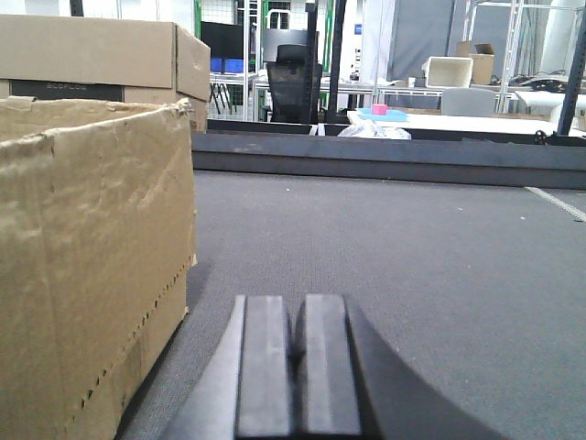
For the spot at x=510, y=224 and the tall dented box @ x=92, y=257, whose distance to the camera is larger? The spot at x=510, y=224.
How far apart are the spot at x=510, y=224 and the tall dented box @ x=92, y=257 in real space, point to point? Approximately 66.7 centimeters.
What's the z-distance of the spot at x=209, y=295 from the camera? Approximately 47.8 centimeters.
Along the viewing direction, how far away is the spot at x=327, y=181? Approximately 96.0 centimeters.
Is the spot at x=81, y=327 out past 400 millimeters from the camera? No.
